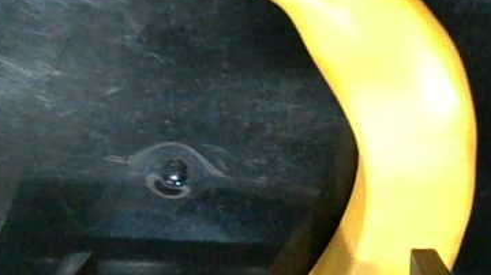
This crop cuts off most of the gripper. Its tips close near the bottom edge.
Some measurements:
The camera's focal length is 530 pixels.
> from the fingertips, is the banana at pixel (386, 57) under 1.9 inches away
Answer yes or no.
No
